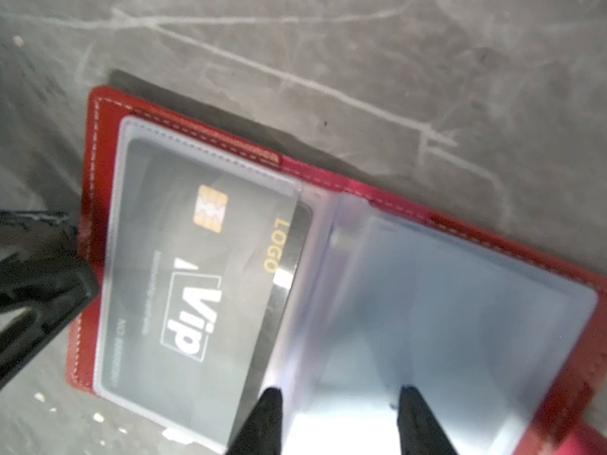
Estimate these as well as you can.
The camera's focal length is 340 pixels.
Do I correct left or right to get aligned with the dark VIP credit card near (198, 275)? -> left
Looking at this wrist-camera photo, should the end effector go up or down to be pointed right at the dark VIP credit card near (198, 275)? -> up
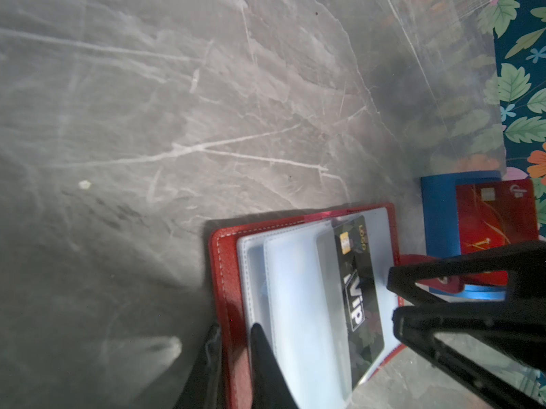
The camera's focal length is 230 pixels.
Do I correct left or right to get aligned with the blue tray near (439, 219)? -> right
